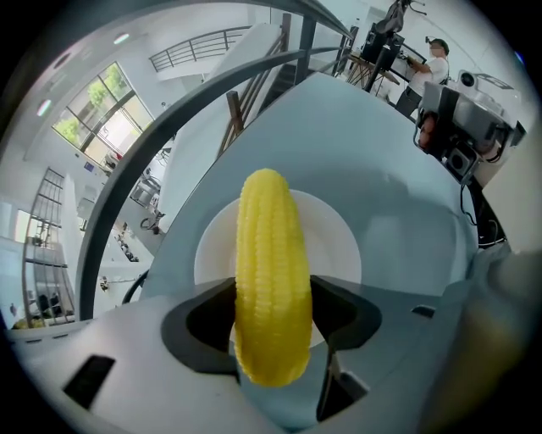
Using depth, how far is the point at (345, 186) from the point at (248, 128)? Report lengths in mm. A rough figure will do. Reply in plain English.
About 159 mm.
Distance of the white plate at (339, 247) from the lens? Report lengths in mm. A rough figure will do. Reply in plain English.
The depth is 122 mm.
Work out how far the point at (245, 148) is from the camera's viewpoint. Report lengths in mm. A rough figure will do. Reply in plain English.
Maybe 155 mm.
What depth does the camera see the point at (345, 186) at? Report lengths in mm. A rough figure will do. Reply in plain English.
Looks like 141 mm.
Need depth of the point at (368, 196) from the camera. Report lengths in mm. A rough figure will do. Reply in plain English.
It's about 140 mm away.
